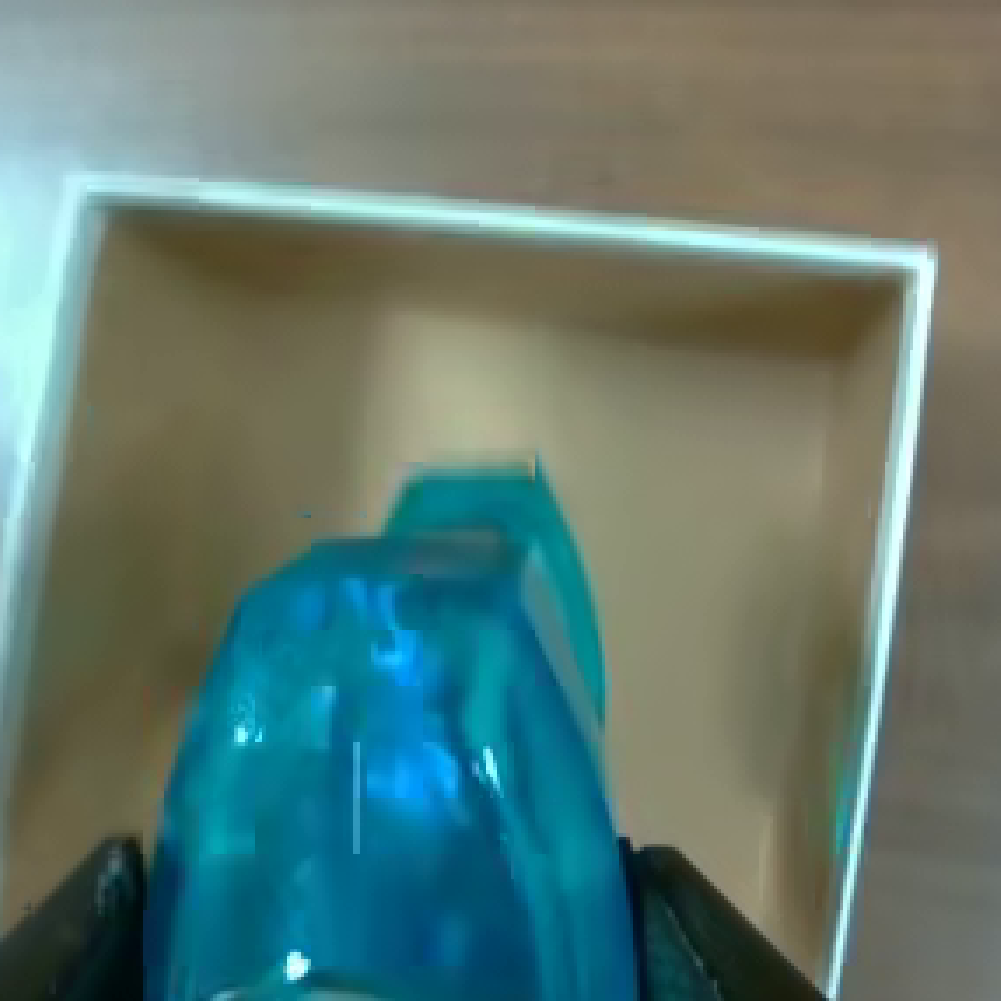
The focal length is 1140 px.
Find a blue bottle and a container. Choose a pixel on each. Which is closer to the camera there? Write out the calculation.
Blue bottle: at (390, 866), depth ~ 7.5 cm
Container: at (309, 337), depth ~ 34.7 cm
Depths: 7.5 < 34.7
Closer: blue bottle
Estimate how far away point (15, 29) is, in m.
0.380
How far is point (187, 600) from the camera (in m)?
0.331
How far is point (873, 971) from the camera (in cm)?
30.6
